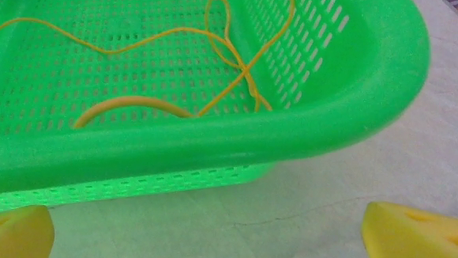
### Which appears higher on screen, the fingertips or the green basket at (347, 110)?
In the photo, the green basket at (347, 110) appears higher than the fingertips.

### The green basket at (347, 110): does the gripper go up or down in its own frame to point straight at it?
Shift up.

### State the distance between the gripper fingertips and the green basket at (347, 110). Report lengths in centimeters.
That's about 5.2 cm.

